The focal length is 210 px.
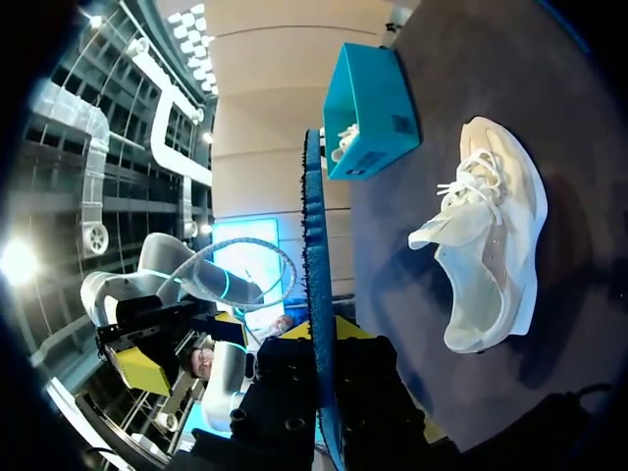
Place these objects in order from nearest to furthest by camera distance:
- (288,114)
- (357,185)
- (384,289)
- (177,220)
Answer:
(384,289)
(357,185)
(288,114)
(177,220)

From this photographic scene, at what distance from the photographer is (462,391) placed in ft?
0.83

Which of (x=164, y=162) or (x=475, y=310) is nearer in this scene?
(x=475, y=310)

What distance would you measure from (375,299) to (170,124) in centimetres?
614.2

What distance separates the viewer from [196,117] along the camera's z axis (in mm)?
4222

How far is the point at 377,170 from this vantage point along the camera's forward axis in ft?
1.93

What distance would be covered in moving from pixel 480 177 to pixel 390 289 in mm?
489

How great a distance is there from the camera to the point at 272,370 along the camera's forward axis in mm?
62

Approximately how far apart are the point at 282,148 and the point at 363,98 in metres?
1.79

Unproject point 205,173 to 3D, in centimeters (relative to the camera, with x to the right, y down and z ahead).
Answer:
(-345.6, -193.0, 488.6)

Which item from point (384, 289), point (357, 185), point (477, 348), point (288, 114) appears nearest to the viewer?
point (477, 348)

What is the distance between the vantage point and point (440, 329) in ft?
1.17

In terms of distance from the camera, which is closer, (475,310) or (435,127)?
(475,310)

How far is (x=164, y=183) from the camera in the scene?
411.7 centimetres

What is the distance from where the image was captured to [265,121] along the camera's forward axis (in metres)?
1.85

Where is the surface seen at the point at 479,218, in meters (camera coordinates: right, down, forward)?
(0.131, -0.020, 0.143)

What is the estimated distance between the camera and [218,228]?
1.74 metres

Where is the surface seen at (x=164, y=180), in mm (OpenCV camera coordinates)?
(-4382, -1646, 4080)

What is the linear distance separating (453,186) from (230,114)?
239.1 centimetres

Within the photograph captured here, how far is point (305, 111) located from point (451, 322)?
2.30m

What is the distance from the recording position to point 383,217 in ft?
2.03

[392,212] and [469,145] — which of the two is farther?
[392,212]

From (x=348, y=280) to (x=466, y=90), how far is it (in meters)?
2.07
